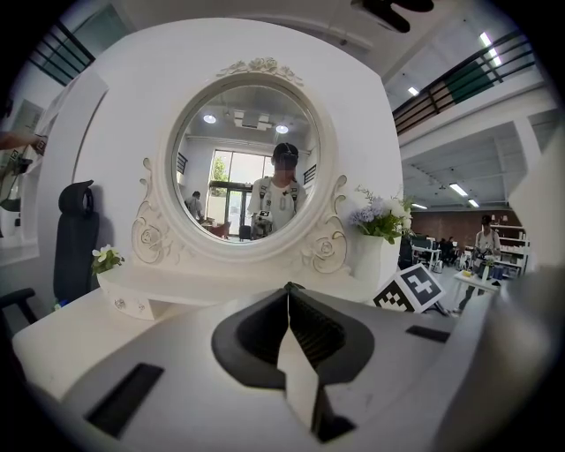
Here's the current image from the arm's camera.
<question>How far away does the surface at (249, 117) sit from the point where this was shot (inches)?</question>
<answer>About 14.2 in</answer>
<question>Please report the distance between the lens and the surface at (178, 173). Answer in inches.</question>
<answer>About 12.6 in</answer>
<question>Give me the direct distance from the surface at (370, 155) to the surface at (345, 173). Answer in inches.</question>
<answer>About 6.5 in</answer>
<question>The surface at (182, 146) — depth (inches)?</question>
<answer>About 12.6 in</answer>
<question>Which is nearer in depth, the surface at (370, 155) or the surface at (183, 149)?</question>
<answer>The surface at (183, 149)</answer>
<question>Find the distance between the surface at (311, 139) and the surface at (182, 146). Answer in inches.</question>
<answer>About 16.2 in</answer>
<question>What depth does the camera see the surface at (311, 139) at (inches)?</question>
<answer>About 15.4 in</answer>
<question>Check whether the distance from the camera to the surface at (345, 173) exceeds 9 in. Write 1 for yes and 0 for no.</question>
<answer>1</answer>
